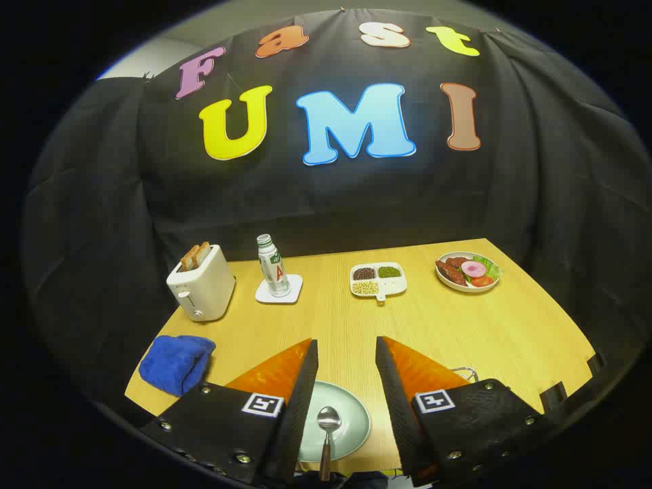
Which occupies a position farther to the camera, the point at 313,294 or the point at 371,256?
the point at 371,256

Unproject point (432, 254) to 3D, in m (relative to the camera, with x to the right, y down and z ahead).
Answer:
(0.360, 0.036, 0.691)

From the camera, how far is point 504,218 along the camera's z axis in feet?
2.161

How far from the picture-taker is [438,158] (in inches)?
23.64

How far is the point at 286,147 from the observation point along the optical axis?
0.608m

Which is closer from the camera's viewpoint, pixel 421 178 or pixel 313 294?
pixel 313 294

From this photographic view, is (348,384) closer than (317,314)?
Yes

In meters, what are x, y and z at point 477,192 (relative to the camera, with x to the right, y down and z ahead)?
(0.532, -0.221, 0.638)

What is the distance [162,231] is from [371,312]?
34.69 inches

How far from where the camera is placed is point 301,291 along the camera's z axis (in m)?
0.603

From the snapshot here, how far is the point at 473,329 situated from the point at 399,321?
0.172m

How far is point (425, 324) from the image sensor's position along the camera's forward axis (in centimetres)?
41.9

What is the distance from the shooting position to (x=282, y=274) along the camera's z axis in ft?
1.902

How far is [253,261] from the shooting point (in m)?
0.801

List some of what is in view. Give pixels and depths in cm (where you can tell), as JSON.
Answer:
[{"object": "table", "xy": [449, 333], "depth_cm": 37.7}, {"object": "silver wooden-handled spoon", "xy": [329, 425]}]

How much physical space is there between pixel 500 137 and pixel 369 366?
36.01 inches

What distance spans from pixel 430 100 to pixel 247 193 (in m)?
0.689

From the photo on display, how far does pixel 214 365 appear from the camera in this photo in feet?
1.199
